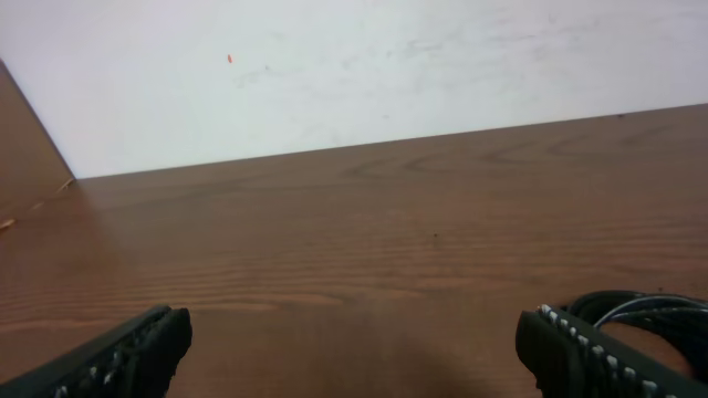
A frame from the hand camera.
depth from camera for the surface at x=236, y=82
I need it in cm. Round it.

57 cm

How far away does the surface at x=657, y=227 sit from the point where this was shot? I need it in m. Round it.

0.35 m

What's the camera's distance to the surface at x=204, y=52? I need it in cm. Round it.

55 cm

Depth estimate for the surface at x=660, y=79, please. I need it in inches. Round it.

22 in

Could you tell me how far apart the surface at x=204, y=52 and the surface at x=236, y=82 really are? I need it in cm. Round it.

6 cm

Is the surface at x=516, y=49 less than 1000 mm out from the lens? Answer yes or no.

yes

